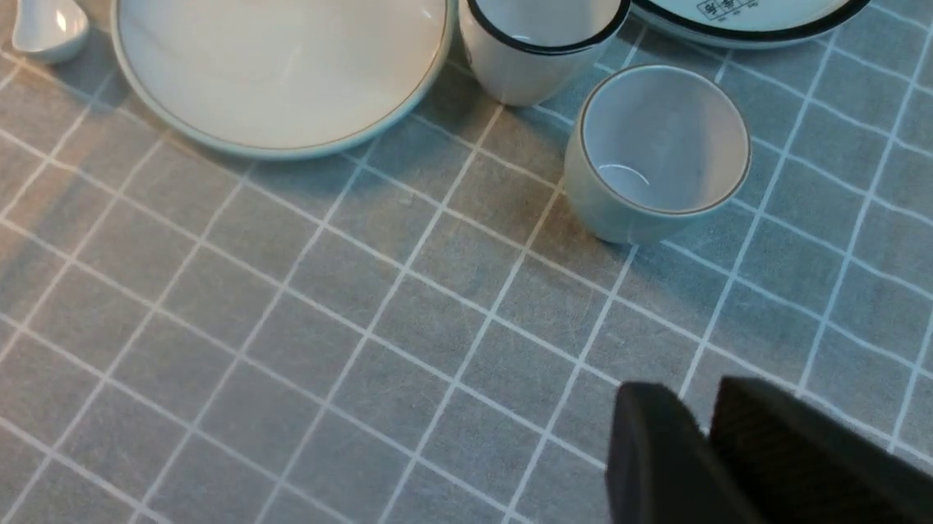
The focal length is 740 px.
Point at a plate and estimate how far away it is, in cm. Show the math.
Position in the image: (280, 28)
Endpoints: (115, 45), (449, 45)
Apparent span = 449 − 115 = 334 px
Actual span ≈ 17.3 cm
Depth = focal length × actual span ÷ apparent span = 740 × 17.3 ÷ 334 = 38.3 cm
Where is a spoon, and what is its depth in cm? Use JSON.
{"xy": [50, 29], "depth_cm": 40.2}
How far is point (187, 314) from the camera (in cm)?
36.4
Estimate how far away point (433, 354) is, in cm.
36.1
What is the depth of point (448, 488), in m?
0.343
